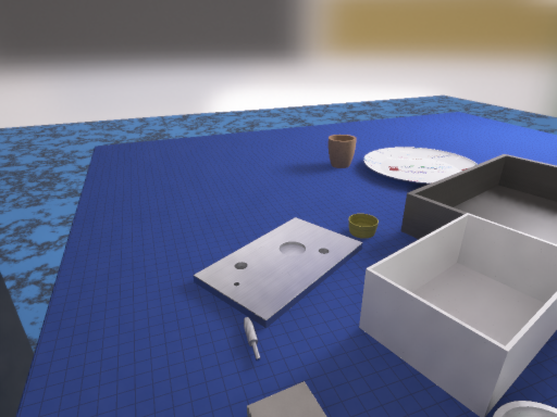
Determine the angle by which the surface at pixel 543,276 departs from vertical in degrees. 0 deg
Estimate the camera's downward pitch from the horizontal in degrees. 26 deg
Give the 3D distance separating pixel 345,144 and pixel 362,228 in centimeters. 25.9 centimetres
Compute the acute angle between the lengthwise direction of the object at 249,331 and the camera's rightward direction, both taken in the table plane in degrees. 74 deg
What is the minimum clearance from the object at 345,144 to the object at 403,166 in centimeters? 2.1 centimetres
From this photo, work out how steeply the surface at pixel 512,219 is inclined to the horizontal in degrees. 0 deg
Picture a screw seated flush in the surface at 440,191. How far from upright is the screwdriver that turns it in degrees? 90 deg
